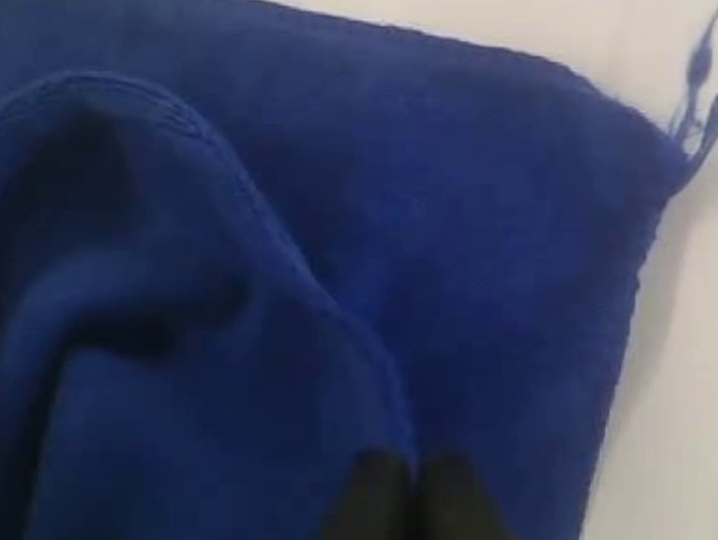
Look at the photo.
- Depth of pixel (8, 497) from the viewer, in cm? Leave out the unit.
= 21.1
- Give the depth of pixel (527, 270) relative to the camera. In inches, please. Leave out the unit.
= 7.5
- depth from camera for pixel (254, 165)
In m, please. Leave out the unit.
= 0.217
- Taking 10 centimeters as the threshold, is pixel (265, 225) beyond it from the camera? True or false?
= true
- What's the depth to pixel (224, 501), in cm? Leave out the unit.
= 19.4
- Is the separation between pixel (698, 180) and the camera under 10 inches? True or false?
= true
